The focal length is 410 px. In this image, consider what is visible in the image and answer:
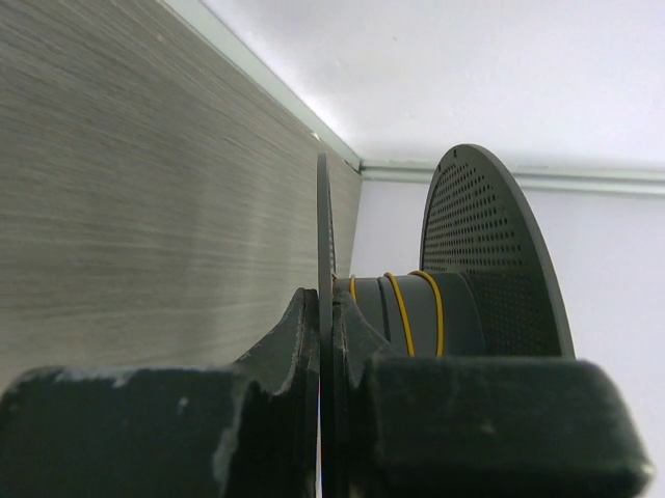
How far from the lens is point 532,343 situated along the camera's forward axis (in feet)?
0.41

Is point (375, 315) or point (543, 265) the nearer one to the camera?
point (543, 265)

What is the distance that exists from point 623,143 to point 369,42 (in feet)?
1.16

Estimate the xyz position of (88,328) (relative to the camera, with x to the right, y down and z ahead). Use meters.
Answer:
(-0.145, 0.046, 0.239)

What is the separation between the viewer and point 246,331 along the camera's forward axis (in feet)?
1.30

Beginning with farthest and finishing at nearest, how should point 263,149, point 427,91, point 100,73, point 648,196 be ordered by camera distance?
point 648,196, point 427,91, point 263,149, point 100,73

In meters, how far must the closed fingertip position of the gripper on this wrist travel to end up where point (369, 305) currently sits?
0.04

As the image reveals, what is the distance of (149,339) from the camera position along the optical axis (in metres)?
0.28

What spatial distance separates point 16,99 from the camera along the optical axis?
0.627 feet

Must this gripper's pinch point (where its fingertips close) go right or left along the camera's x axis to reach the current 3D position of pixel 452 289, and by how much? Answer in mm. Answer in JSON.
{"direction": "right", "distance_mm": 56}

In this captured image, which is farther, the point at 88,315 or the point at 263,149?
the point at 263,149

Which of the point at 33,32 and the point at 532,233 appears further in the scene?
the point at 33,32

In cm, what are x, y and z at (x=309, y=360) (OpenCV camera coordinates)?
(-0.5, 2.3, 8.7)

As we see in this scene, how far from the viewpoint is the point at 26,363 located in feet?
0.68

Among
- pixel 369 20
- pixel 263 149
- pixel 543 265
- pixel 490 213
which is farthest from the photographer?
pixel 263 149

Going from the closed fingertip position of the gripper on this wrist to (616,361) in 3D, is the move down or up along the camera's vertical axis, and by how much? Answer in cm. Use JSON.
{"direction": "down", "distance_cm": 13.9}

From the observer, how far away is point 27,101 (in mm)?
196

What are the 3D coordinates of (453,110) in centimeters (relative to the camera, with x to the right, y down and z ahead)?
(13.6, -16.0, 46.0)

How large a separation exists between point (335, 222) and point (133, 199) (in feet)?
1.15

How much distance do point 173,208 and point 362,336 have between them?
23.3 centimetres

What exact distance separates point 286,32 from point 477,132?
0.28m

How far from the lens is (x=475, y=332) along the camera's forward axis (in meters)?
0.17

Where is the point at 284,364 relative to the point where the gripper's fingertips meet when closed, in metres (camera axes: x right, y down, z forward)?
(-0.007, 0.005, -0.067)

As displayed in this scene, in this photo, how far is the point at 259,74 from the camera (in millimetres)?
384

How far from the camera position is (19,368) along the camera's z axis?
0.20 m

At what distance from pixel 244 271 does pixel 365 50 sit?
0.748 feet

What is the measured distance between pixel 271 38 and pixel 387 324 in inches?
11.85
